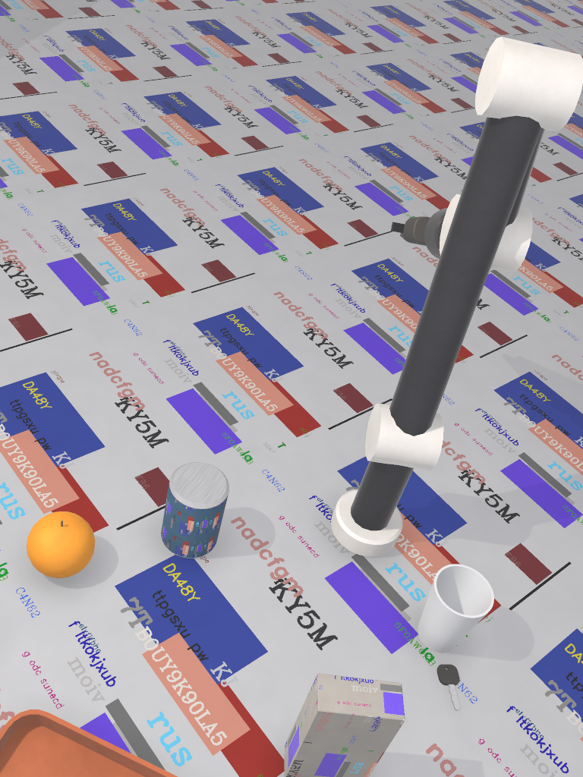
the key at <449, 681> depth value ... 40.2 inches.
front-most of the can at <194, 509>, the box at <344, 727> ... The box.
depth of the cup at <461, 598> ... 41.6 inches.
measured depth of the point at <231, 286> ... 59.9 inches.
which farther the point at <312, 575> vs the point at <333, 753> ... The point at <312, 575>.
farther one between the point at <401, 435> and the point at <143, 183> ... The point at <143, 183>.
the point at <526, 592> distance to camera ... 45.3 inches.
estimated depth of the point at <310, 624> ... 41.1 inches.
